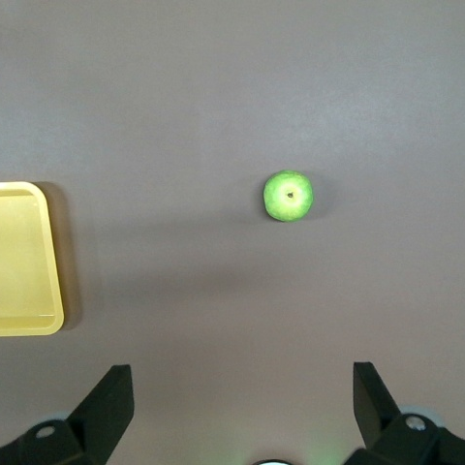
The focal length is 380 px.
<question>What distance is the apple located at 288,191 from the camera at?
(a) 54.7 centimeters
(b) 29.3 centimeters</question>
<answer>(a) 54.7 centimeters</answer>
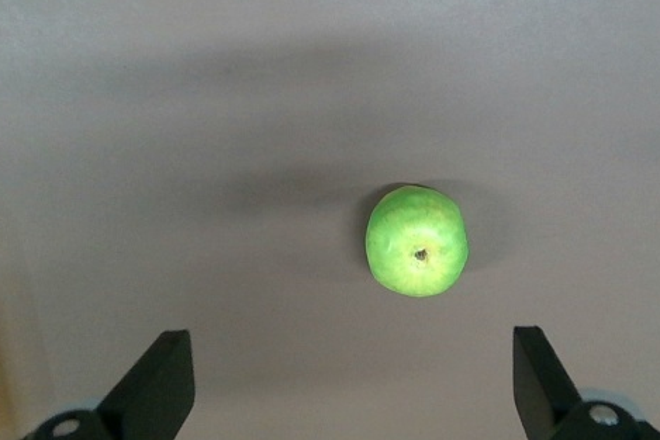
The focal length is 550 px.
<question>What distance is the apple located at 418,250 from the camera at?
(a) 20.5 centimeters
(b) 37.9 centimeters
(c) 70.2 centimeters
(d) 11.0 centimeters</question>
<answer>(b) 37.9 centimeters</answer>
